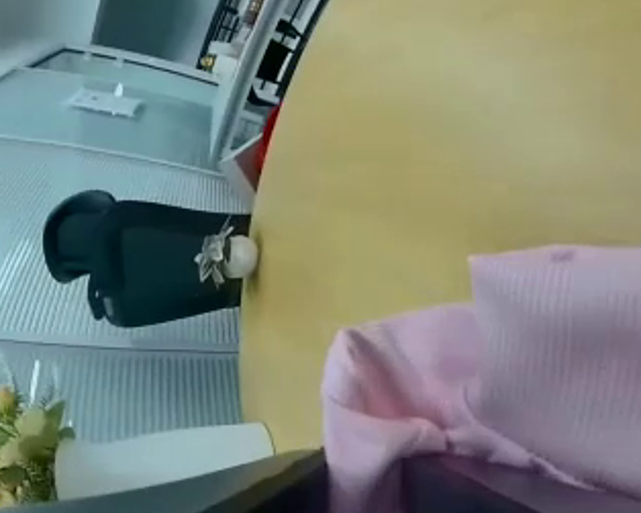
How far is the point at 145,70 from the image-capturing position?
2.624 m

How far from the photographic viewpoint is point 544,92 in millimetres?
103

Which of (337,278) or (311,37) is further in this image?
(311,37)

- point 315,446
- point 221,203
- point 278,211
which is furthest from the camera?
point 221,203

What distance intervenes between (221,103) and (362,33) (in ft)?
4.520

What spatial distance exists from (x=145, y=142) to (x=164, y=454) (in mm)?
1852

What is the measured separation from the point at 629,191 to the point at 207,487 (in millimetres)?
155

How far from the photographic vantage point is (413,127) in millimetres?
187

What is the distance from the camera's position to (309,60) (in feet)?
1.399

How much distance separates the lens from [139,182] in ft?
4.629

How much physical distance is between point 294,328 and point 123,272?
0.507 m

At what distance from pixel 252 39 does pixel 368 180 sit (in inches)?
48.36

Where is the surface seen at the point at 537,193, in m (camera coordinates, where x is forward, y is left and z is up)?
(0.103, -0.084, 0.027)

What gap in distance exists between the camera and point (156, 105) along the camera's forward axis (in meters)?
2.100

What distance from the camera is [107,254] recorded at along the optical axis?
575 mm

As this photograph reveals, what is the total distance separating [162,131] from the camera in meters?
1.841

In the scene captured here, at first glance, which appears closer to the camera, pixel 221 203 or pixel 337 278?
pixel 337 278

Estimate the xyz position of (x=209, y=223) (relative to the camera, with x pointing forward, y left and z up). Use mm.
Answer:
(634, 229, 69)

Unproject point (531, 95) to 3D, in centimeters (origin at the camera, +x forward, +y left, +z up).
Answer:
(10.8, -8.7, 7.3)

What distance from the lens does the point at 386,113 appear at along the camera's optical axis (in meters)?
0.219

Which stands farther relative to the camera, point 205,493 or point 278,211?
point 278,211

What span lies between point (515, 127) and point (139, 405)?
0.968 m

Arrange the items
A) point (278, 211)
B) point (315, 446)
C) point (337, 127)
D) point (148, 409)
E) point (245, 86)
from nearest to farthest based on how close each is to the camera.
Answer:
point (315, 446), point (337, 127), point (278, 211), point (148, 409), point (245, 86)
